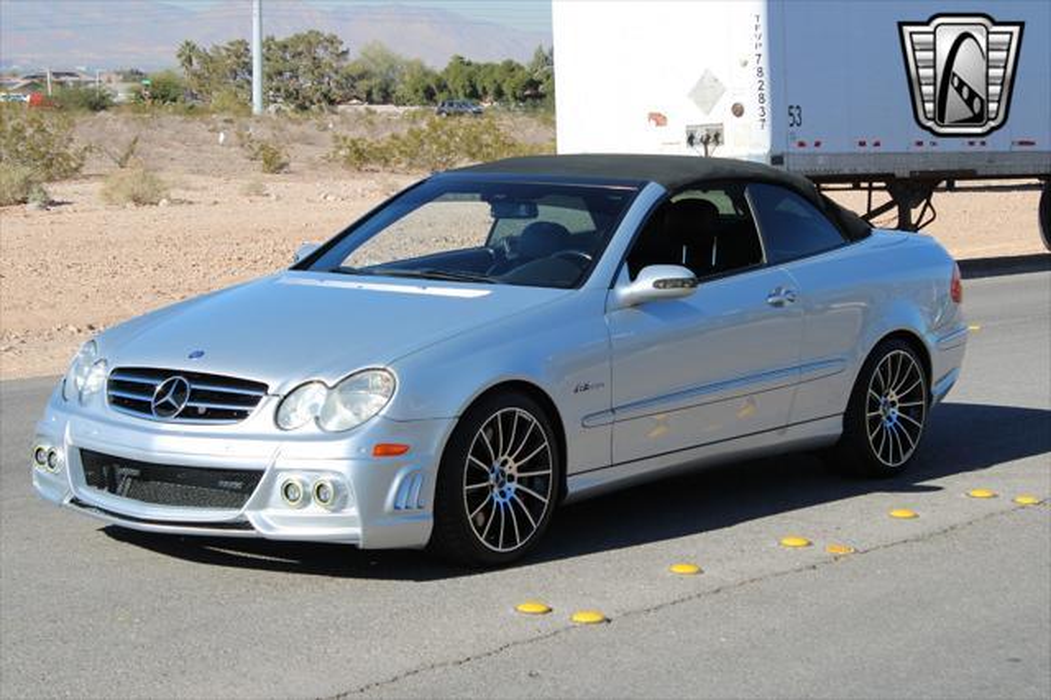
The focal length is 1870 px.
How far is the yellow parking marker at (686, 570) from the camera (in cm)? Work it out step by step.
Edges: (670, 570), (702, 570)
Physical size across the view ≈ 12.5 cm
Apparent size = 702 − 670 = 32 px
Depth = focal length × physical size ÷ apparent size = 1870 × 12.5 ÷ 32 = 730.5 cm
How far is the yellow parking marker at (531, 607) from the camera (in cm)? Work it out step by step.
Edges: (515, 606), (552, 609)
Physical size across the view ≈ 12.9 cm
Apparent size = √((552 − 515)² + (609 − 606)²) = 37 px
Depth = focal length × physical size ÷ apparent size = 1870 × 12.9 ÷ 37 = 652.0 cm
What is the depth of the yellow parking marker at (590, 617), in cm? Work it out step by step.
Edges: (571, 619), (608, 619)
Physical size across the view ≈ 12.9 cm
Apparent size = 608 − 571 = 37 px
Depth = focal length × physical size ÷ apparent size = 1870 × 12.9 ÷ 37 = 652.0 cm
